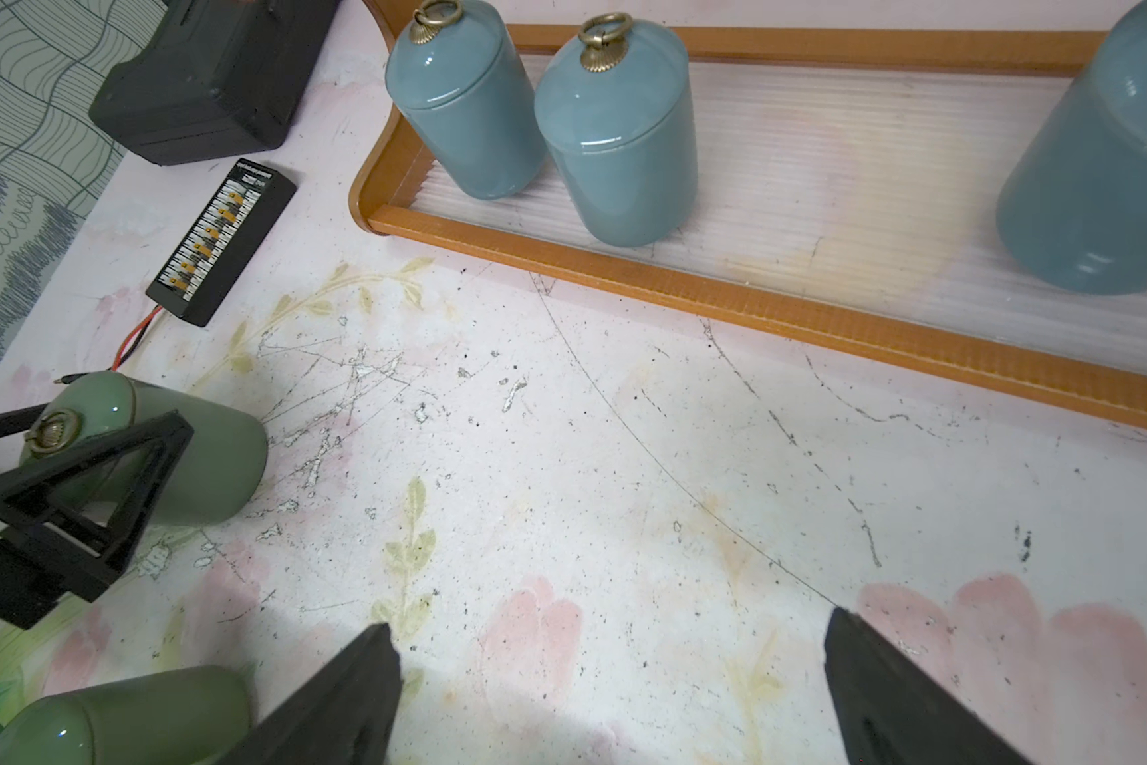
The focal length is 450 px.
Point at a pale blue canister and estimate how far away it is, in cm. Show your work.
Position in the image: (457, 81)
Edges: (410, 123), (524, 71)
Size in pixels = √((524 - 410)² + (123 - 71)²) = 125 px
True size ≈ 7.2 cm
Distance from the camera = focal length × true size / size in pixels = 450 × 7.2 / 125 = 25.9 cm
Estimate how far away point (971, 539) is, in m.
0.195
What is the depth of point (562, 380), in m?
0.274
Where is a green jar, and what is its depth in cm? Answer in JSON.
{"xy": [98, 741], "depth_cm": 20.0}
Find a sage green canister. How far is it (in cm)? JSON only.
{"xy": [106, 400], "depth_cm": 25.0}
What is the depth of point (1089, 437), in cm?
19.5
